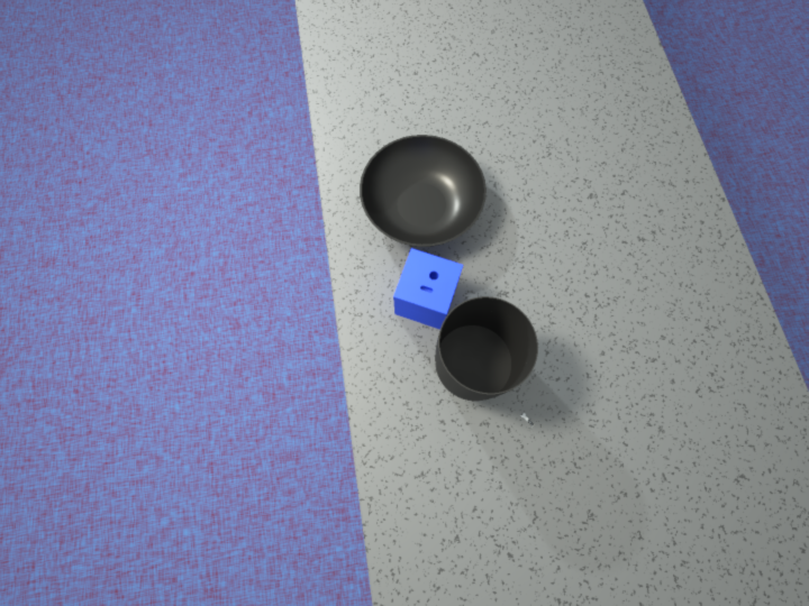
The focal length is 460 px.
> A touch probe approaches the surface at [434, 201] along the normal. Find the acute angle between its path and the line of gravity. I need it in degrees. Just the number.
0
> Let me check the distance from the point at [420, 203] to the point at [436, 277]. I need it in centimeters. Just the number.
14.5
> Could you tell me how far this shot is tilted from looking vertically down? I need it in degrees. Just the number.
17
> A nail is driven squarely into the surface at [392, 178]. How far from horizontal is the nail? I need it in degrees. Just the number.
54
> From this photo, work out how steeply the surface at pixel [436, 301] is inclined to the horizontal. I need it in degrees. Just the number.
0
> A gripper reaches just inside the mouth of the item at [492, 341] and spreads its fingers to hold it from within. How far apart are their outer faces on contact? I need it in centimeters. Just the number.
10.3
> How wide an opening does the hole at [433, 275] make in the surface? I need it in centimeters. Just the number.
1.2
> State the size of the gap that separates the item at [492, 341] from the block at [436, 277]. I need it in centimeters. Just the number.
0.5
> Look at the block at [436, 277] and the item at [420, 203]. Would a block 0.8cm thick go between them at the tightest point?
Yep
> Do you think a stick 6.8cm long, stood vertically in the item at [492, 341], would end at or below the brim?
Yep
